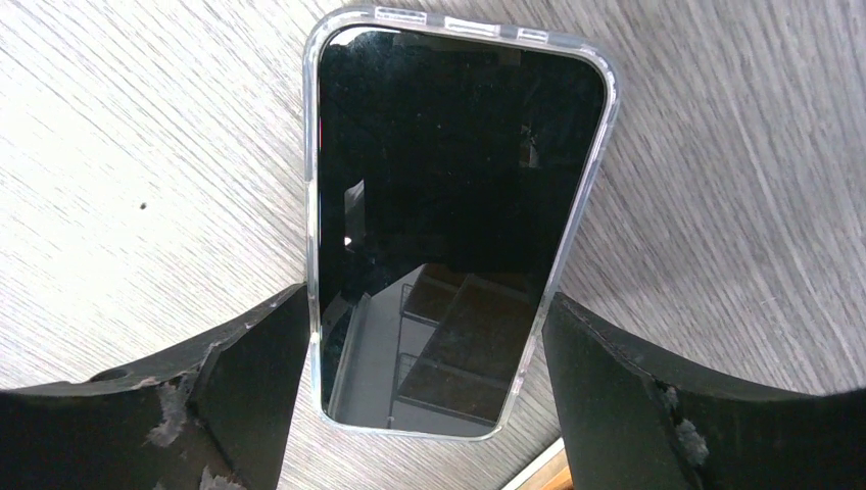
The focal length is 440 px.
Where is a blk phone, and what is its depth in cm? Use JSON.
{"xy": [461, 107], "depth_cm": 10.9}
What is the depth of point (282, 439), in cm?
12.1
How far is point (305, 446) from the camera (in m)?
0.208
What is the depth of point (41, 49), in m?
0.114
